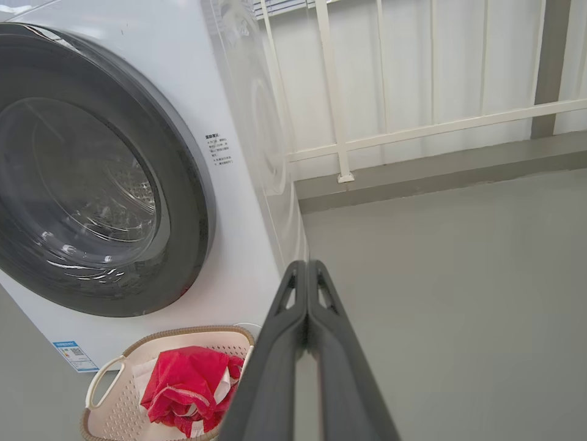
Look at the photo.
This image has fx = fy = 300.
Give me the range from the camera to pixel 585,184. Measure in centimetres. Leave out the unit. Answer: 98.1
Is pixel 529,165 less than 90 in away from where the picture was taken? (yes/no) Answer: yes
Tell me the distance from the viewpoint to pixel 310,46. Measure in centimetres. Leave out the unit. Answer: 107.9
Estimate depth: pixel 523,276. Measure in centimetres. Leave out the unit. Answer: 69.4
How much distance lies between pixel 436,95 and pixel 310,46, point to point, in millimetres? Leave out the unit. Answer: 522
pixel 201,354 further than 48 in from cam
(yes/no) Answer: no
